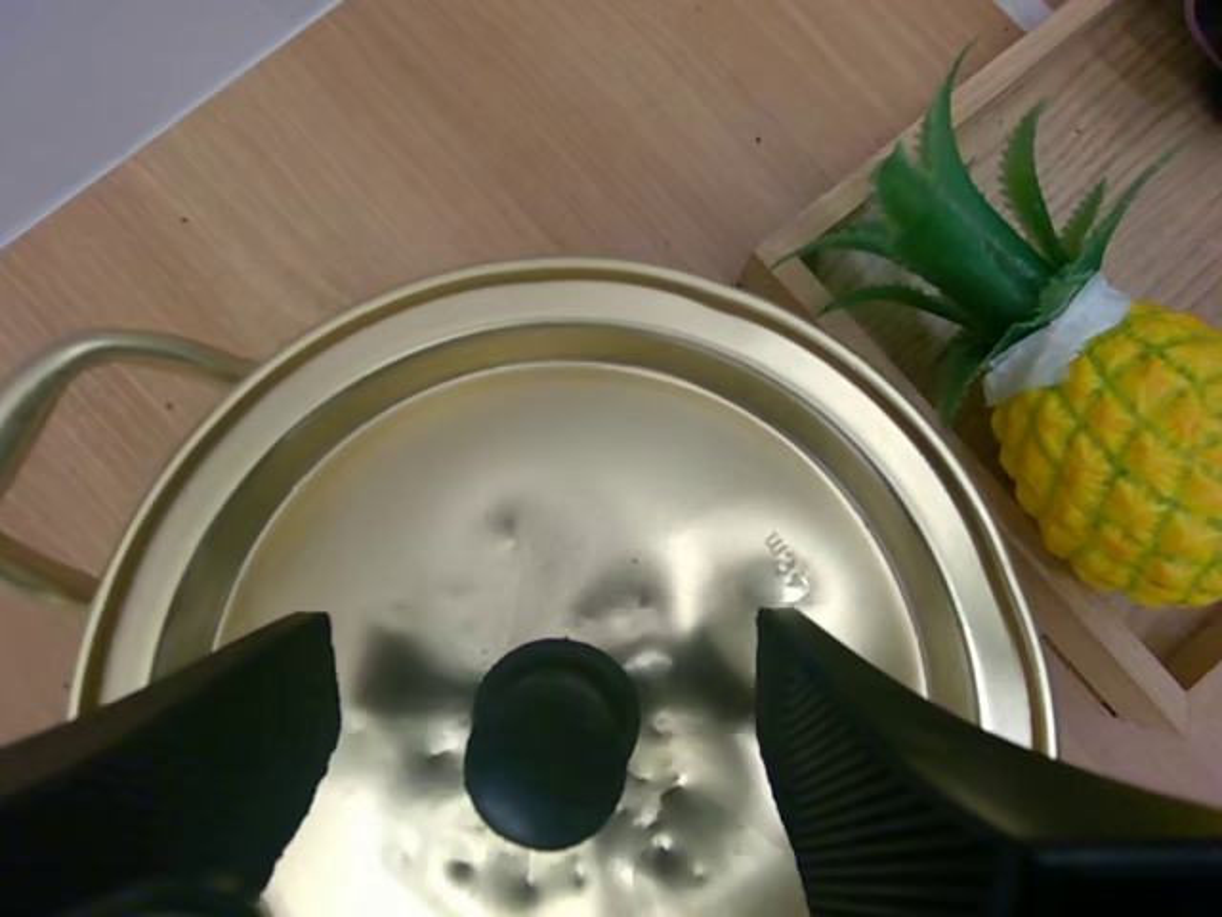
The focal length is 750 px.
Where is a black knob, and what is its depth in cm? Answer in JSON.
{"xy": [554, 744], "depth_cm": 10.3}
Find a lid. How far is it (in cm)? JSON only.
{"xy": [573, 518], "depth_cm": 13.6}
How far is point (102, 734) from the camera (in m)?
0.072
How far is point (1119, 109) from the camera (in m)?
0.217
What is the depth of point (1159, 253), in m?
0.211
